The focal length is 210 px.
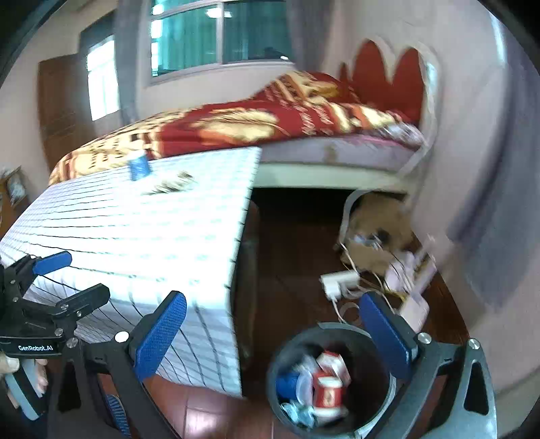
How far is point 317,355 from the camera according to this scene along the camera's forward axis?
1.416 ft

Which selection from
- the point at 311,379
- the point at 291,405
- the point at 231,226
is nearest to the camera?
the point at 231,226

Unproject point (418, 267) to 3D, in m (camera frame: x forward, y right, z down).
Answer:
(0.726, 0.630, 0.151)

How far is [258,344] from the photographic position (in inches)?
22.05

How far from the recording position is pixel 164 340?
0.263 feet

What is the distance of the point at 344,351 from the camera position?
40.2 centimetres

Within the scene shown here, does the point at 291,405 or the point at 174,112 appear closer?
the point at 291,405

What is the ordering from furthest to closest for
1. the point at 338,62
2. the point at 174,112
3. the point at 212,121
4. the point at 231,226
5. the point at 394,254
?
the point at 338,62
the point at 174,112
the point at 394,254
the point at 212,121
the point at 231,226

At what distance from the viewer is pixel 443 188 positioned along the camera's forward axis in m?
0.610

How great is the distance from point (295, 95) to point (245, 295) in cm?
131.0

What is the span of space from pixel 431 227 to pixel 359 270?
0.390m

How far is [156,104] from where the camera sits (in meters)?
1.650

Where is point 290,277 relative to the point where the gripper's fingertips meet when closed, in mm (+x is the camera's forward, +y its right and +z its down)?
(635, 65, 132)

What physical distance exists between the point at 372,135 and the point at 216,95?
5.669 ft

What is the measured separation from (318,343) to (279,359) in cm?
12.3

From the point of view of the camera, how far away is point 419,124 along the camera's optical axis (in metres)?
0.631

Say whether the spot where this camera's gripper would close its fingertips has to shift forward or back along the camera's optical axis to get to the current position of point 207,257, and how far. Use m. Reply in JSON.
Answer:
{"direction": "forward", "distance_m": 0.114}

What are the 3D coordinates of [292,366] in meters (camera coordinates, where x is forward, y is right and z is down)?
(0.411, 0.046, 0.311)

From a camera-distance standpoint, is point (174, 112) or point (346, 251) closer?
point (346, 251)

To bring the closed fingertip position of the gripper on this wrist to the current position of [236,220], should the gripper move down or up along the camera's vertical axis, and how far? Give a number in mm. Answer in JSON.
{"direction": "up", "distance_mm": 56}

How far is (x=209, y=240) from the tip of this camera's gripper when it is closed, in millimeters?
166

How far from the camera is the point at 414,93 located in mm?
588

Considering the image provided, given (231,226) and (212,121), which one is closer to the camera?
(231,226)

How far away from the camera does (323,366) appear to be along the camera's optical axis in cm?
40.4

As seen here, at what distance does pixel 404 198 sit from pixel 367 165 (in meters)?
0.302

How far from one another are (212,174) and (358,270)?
0.637m

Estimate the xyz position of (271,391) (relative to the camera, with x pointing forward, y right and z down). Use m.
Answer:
(0.270, -0.001, 0.263)
